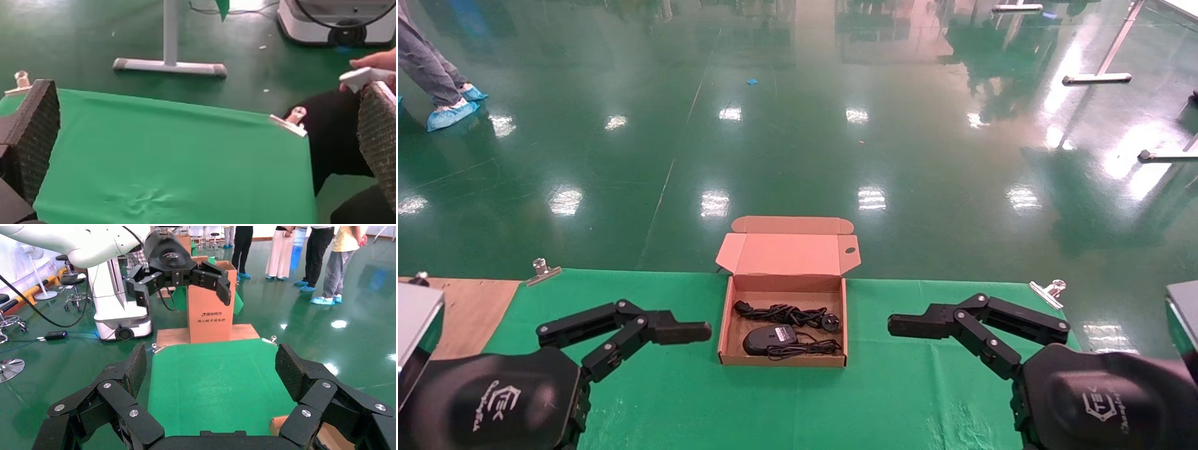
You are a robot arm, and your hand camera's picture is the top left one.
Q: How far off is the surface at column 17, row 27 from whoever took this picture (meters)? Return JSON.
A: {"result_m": 2.42}
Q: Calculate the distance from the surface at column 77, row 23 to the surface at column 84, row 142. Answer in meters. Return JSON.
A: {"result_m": 1.83}
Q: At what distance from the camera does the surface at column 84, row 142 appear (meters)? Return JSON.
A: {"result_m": 0.80}
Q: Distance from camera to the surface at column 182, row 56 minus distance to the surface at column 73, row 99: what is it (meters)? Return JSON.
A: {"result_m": 1.41}
